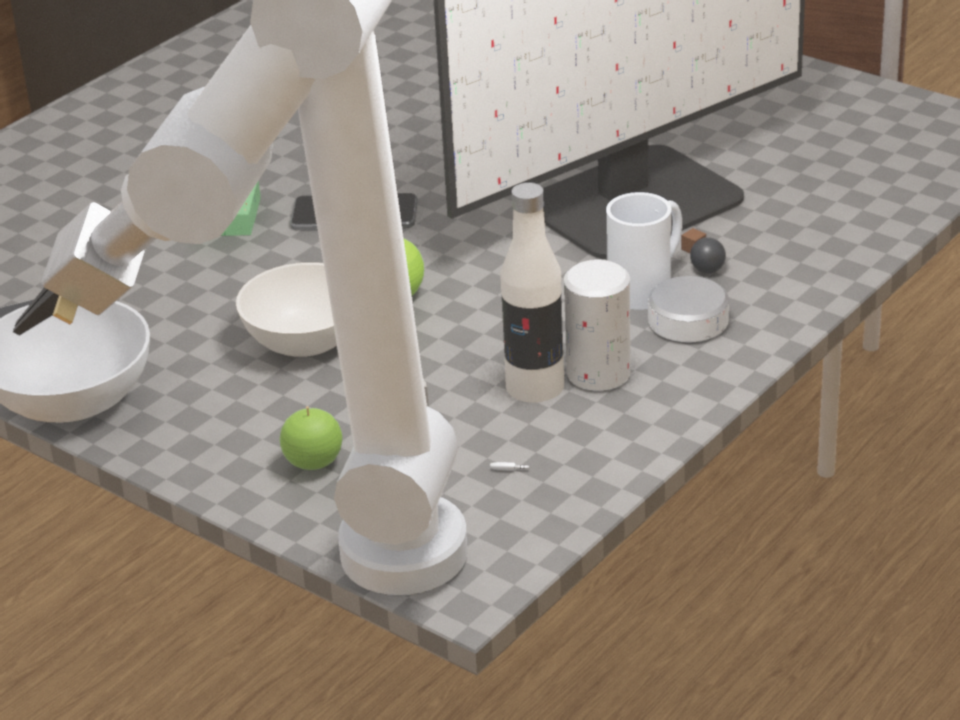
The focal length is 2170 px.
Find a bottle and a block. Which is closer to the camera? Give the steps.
Bottle: pixel (531, 304), depth ~ 213.6 cm
Block: pixel (691, 239), depth ~ 241.1 cm
Comparison: 213.6 < 241.1
Closer to the camera: bottle
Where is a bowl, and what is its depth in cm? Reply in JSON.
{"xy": [289, 310], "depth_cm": 234.4}
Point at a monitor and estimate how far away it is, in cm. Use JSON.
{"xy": [599, 98], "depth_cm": 240.6}
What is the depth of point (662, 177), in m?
2.548
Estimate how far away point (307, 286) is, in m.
2.348
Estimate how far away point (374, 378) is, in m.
1.856
